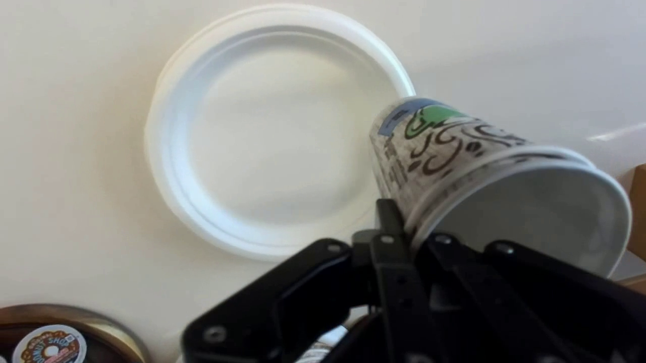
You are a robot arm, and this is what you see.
<question>What is the distance between the camera and the spot at pixel (135, 121)?</question>
<answer>about 28.4 centimeters</answer>
<question>depth from camera for the spot at pixel (105, 266)</question>
<answer>about 33.8 centimeters</answer>
<question>Looking at this photo, would you say the spot at pixel (92, 65) is nearer to the camera than the spot at pixel (208, 288)? (Y/N)</question>
<answer>Y</answer>
<question>Which is nearer to us in this shot, the spot at pixel (272, 280) or the spot at pixel (363, 224)?</question>
<answer>the spot at pixel (272, 280)</answer>
<question>From this vantage point, how far off is the spot at pixel (252, 263)?</question>
<answer>about 36.4 centimeters</answer>
